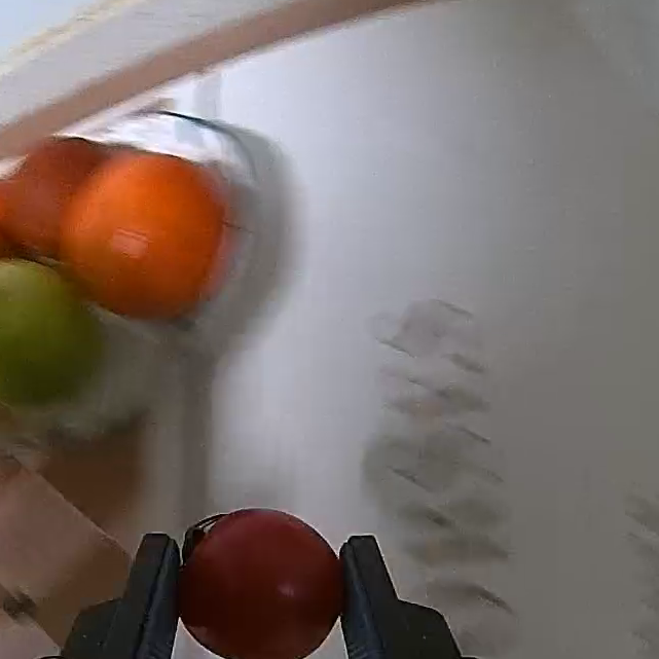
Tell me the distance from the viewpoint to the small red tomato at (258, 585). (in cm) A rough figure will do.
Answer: Around 11 cm.
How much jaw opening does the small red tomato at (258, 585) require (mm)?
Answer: I'd put it at 30 mm.
